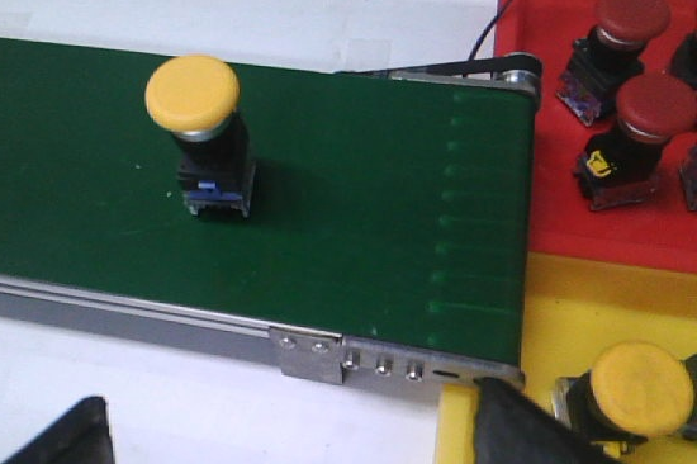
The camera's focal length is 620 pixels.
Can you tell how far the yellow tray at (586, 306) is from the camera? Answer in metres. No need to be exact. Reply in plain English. From where the picture was taken, the yellow tray at (586, 306) is about 0.35 m away.
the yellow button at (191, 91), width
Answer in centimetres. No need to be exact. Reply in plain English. The yellow button at (191, 91) is approximately 4 cm in width.
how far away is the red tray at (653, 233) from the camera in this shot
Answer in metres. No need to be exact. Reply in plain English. The red tray at (653, 233) appears at a camera distance of 0.36 m.
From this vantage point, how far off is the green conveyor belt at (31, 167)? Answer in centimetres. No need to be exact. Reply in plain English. The distance between the lens and the green conveyor belt at (31, 167) is 33 cm.
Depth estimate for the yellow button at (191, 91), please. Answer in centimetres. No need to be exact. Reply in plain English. The camera is separated from the yellow button at (191, 91) by 25 cm.
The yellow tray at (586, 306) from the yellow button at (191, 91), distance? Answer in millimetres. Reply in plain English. As the crow flies, the yellow tray at (586, 306) to the yellow button at (191, 91) is 242 mm.
